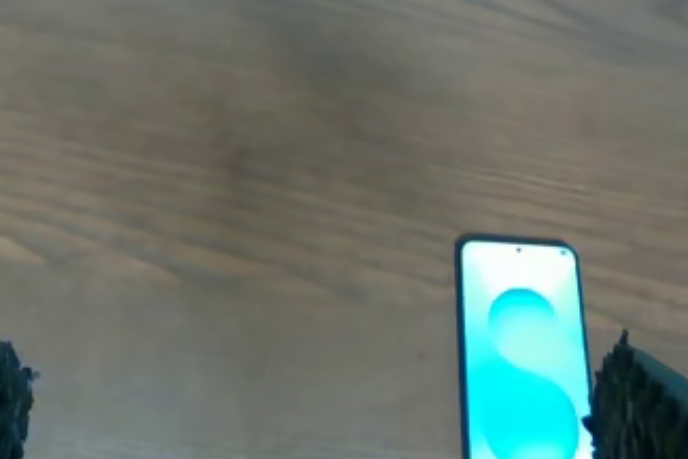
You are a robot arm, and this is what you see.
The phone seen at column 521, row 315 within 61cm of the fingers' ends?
Yes
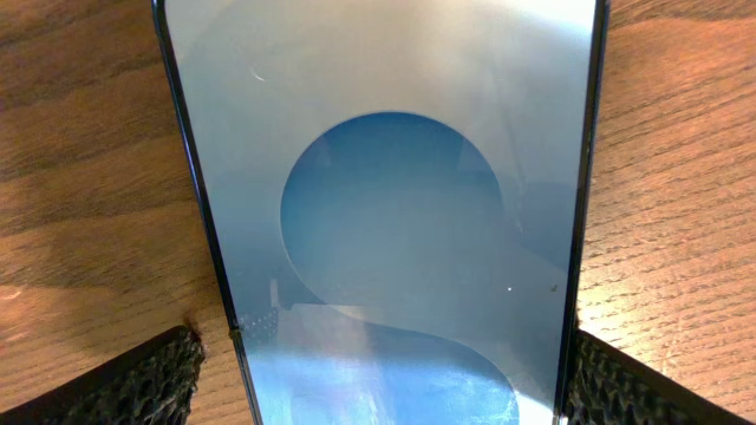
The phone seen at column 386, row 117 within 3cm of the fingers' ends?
No
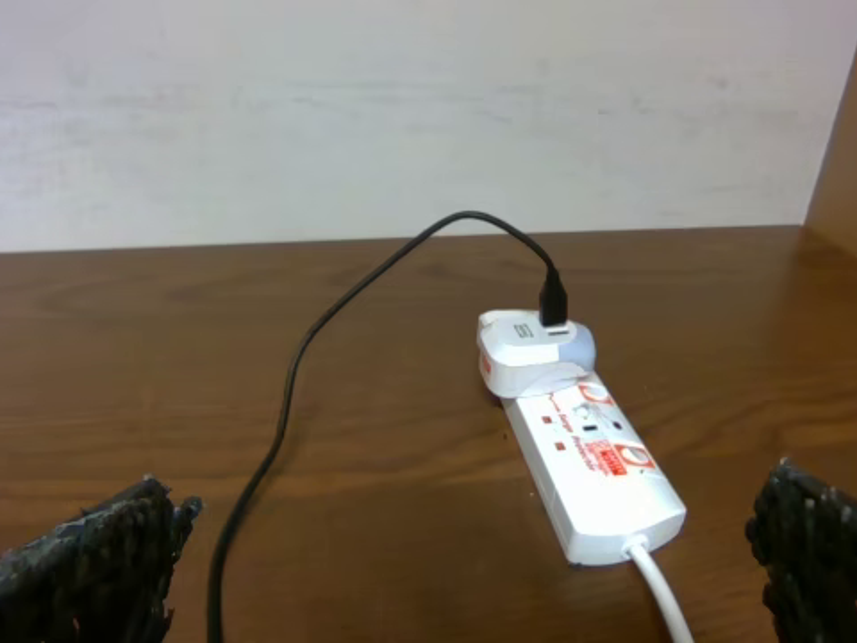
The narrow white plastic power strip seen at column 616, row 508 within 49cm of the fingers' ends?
Yes
